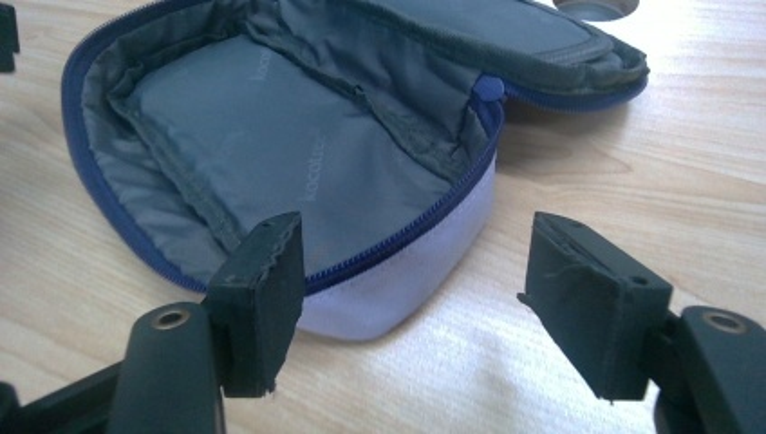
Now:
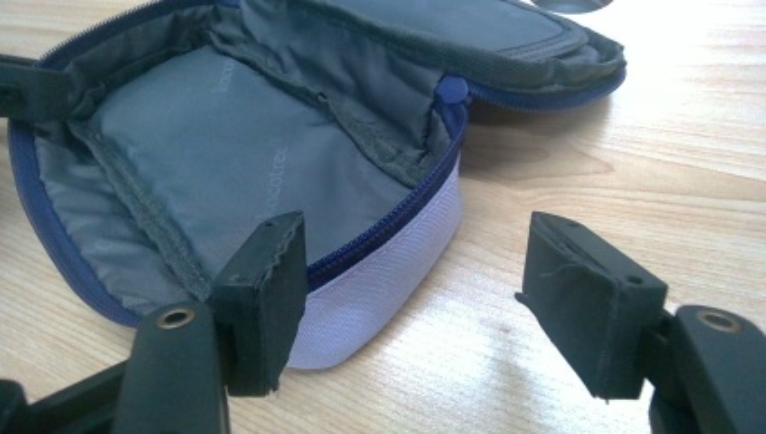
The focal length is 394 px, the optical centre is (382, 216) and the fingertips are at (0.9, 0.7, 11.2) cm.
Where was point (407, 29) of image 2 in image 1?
[449, 30]
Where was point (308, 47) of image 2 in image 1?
[345, 42]
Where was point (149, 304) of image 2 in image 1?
[204, 273]
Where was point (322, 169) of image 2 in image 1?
[359, 157]
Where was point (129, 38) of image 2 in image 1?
[171, 22]
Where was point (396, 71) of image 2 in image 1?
[433, 69]
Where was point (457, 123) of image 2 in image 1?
[494, 121]
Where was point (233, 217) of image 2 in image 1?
[276, 199]
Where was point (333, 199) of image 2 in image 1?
[371, 186]
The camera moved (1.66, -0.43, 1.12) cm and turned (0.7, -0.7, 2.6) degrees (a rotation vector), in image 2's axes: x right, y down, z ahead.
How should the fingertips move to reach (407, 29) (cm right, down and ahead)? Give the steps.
In image 1: (449, 30)
Lens distortion: small
With the camera's turn undone = (449, 30) rotated by (-0.7, 0.7, -2.6) degrees = (445, 33)
Disparity in x = 445 - 407 = 38 px
Pixels from centre = 445 - 382 = 63 px
Depth = (focal length · move right - pixels from centre · move ahead) / disparity = (394 · 1.66 - 63 · 1.12) / 38 = (654.04 - 70.56) / 38 = 583.48 / 38 = 15.4 cm
Right of the camera = (x - centre x) · depth / focal length = (407 - 382) · 15.4 / 394 = 1.0 cm
Down from the camera = (y - centre y) · depth / focal length = (29 - 216) · 15.4 / 394 = -7.3 cm
From the fingertips = (right, down, depth) - fingertips = (1.0, -7.3, 15.4) - (0.9, 0.7, 11.2) = (0.1, -8.0, 4.2) cm
Would the fingertips close on that exact spot? no
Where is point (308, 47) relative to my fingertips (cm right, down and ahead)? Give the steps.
In image 1: (345, 42)
Lens distortion: small
With the camera's turn undone = (345, 42) rotated by (-0.7, 0.7, -2.6) degrees = (342, 50)
Disparity in x = 342 - 308 = 34 px
Pixels from centre = 342 - 382 = -40 px
Depth = (focal length · move right - pixels from centre · move ahead) / disparity = (394 · 1.66 - (-40) · 1.12) / 34 = (654.04 - (-44.8)) / 34 = 698.84 / 34 = 20.6 cm
Right of the camera = (x - centre x) · depth / focal length = (308 - 382) · 20.6 / 394 = -3.9 cm
Down from the camera = (y - centre y) · depth / focal length = (47 - 216) · 20.6 / 394 = -8.8 cm
From the fingertips = (right, down, depth) - fingertips = (-3.9, -8.8, 20.6) - (0.9, 0.7, 11.2) = (-4.8, -9.5, 9.4) cm
Would the fingertips close on that exact spot? no
